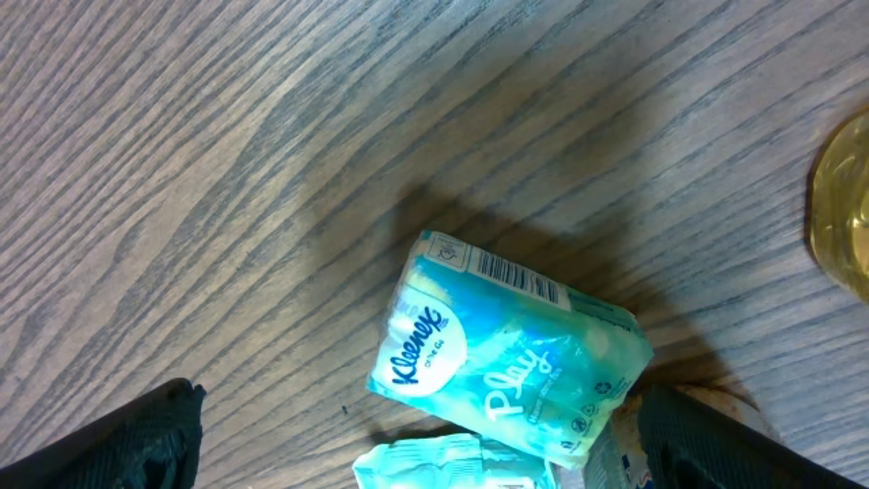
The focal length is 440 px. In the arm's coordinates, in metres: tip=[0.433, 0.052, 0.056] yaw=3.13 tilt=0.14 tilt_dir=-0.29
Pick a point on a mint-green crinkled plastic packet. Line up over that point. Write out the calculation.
Mint-green crinkled plastic packet: pixel (511, 355)
Where the gripper would land: (446, 319)
Gap right in the image ≈ 0.019 m
Gap up in the image ≈ -0.010 m
Image right, in the arm's axes = (cos(yaw), sin(yaw)) = (cos(3.13), sin(3.13)) = (-1.000, 0.012)
Image up, in the arm's axes = (-sin(yaw), cos(yaw)) = (-0.012, -1.000)
Move = gap right × image right + gap up × image up = 0.019 × (-1.000, 0.012) + (-0.010) × (-0.012, -1.000) = (-0.019, 0.010) m
Target = tip + move = (0.433, 0.052) + (-0.019, 0.010) = (0.414, 0.062) m
Distance to move = √((-0.019)² + 0.010²) = 0.021 m
Lined up to begin with (within 0.02 m)? 0.021 ≥ 0.02, so no
